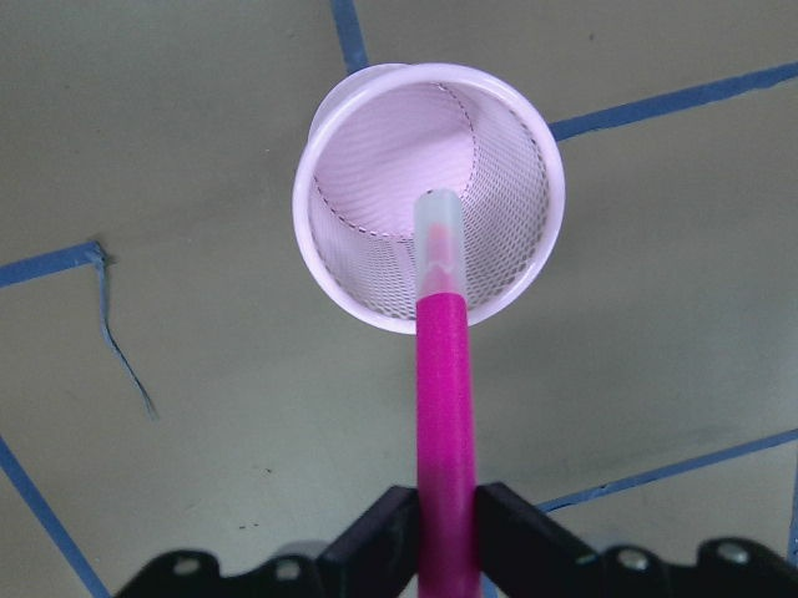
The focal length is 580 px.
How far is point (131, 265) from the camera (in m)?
0.28
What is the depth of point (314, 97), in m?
0.26
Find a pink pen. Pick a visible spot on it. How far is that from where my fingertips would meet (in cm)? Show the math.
Where the fingertips would meet: at (445, 511), depth ≈ 16.0 cm
Pink pen: at (447, 476), depth ≈ 14.5 cm
Forward = object depth - fingertip depth = 14.5 - 16.0 = -1.5 cm
Right of the fingertips ≈ -0.1 cm
Down from the fingertips ≈ -1.4 cm
Distance = √(forward² + right² + down²) = √((-1.5)² + (-0.1)² + (-1.4)²) = 2.1 cm
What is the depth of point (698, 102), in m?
0.29
